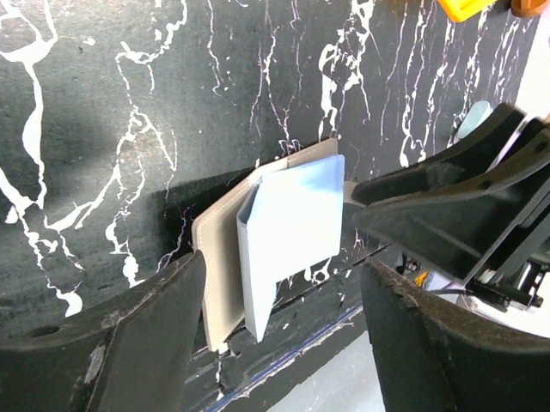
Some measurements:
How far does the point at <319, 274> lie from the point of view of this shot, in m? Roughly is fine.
0.36 m from the camera.

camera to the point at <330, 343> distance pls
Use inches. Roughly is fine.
It's 17 in away.

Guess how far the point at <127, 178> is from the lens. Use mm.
194 mm, roughly.

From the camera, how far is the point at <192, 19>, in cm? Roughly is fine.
It's 19 cm away.

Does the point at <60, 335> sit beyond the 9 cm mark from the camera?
no

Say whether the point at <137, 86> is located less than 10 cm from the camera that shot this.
no

